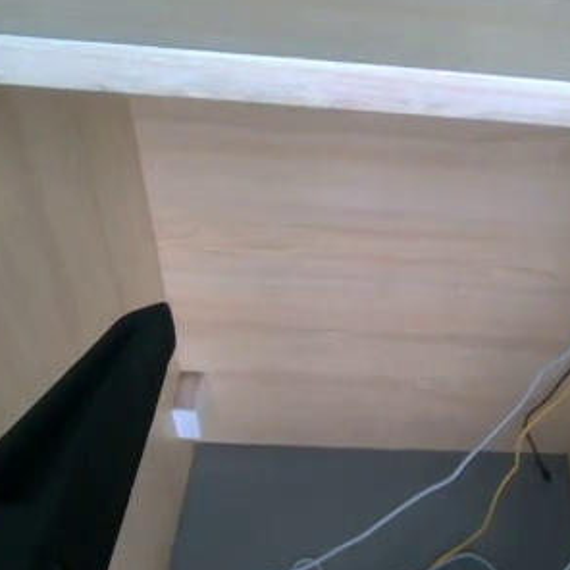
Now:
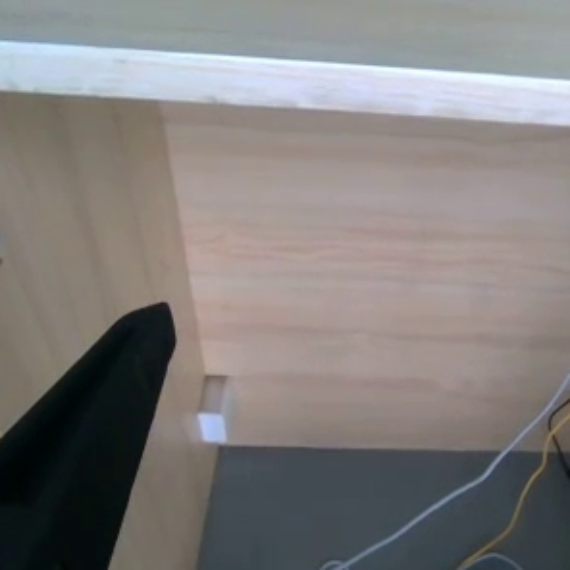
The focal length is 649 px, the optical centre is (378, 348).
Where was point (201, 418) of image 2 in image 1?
[175, 415]
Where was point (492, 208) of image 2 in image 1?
[462, 208]
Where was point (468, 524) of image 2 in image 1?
[442, 524]
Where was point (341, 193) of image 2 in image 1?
[312, 191]
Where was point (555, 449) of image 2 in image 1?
[531, 450]
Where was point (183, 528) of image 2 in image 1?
[153, 523]
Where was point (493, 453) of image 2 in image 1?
[465, 453]
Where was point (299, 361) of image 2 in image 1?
[273, 358]
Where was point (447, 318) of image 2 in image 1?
[421, 317]
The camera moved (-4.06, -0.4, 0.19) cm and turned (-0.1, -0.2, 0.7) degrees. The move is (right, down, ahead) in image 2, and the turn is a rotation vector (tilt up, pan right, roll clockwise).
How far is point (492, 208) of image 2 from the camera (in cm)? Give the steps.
In image 1: (462, 208)
Lens distortion: small
Without the rotation = (462, 208) rotated by (0.1, 0.2, -0.7) degrees = (463, 206)
Shift in x = 463 − 492 = -29 px
Pixels from centre = 463 − 378 = 85 px
Depth = (focal length × move right − pixels from centre × move ahead) / shift = (649 × (-4.06) − 85 × 0.19) / (-29) = (-2634.94 − 16.15) / (-29) = -2651.09 / (-29) = 91.4 cm
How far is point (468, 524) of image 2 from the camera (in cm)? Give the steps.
In image 1: (442, 524)
Lens distortion: small
Without the rotation = (442, 524) rotated by (0.1, 0.2, -0.7) degrees = (446, 522)
Shift in x = 446 − 468 = -22 px
Pixels from centre = 446 − 378 = 68 px
Depth = (focal length × move right − pixels from centre × move ahead) / shift = (649 × (-4.06) − 68 × 0.19) / (-22) = (-2634.94 − 12.92) / (-22) = -2647.86 / (-22) = 120.4 cm
